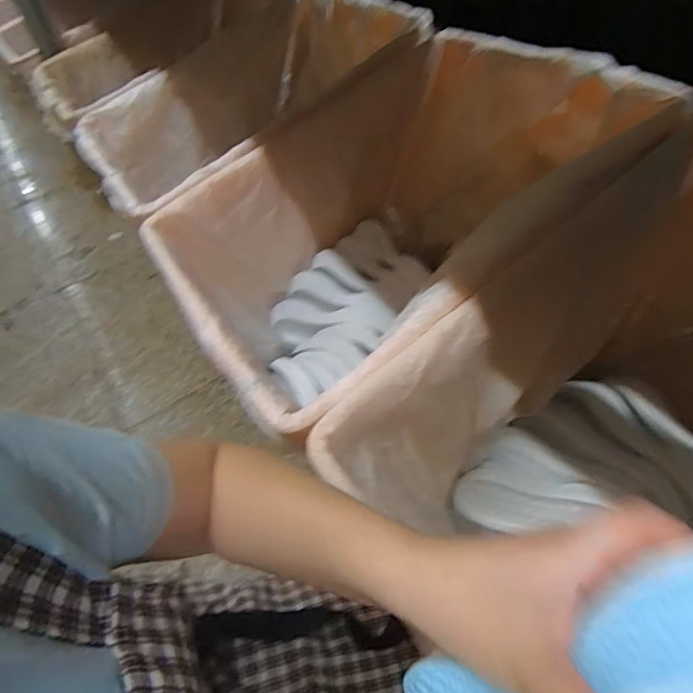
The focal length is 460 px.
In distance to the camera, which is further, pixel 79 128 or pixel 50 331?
pixel 50 331

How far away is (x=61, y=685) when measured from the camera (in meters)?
0.208

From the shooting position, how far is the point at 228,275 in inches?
31.87

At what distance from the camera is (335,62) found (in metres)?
1.065

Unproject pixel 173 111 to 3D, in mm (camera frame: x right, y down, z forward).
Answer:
(-415, -569, 1049)

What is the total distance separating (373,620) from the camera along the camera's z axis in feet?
1.605

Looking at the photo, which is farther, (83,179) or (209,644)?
(83,179)

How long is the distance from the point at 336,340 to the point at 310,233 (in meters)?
0.220

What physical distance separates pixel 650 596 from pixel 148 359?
1.177 m

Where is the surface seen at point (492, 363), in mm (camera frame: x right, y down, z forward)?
(166, 14, 529)

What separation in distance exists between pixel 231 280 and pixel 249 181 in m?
0.179

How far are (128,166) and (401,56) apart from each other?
669mm

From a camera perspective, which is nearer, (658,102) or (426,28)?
(658,102)

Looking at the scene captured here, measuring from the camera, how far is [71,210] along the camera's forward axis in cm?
165.7

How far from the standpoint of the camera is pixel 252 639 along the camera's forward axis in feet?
1.487

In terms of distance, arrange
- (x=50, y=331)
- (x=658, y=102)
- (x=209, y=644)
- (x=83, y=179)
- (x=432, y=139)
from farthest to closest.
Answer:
(x=83, y=179), (x=50, y=331), (x=432, y=139), (x=658, y=102), (x=209, y=644)

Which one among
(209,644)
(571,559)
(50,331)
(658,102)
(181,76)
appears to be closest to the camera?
(571,559)

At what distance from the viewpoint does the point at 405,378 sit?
1.488ft

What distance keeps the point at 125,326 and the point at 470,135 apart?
0.998 metres

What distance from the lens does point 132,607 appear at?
0.868 feet

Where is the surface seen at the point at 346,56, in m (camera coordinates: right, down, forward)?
(-0.001, -0.703, 1.042)

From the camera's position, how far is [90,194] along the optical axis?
1.652 metres

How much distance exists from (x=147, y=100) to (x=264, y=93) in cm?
28.3
